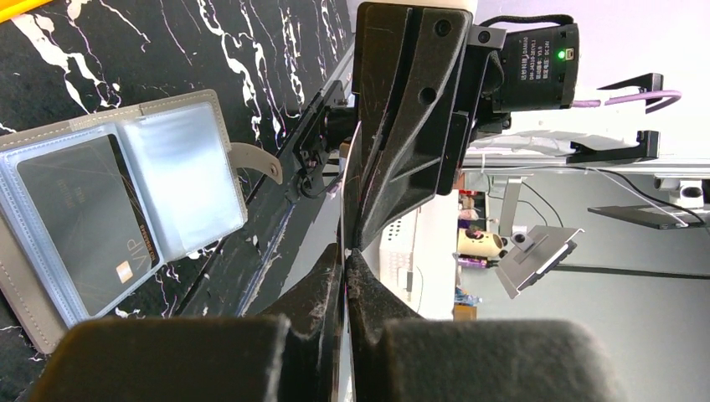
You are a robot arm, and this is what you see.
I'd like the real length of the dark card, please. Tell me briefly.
The longest measurement of the dark card is around 8.3cm.
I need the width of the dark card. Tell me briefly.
To fit around the dark card, the fingers should spread 5.0cm.
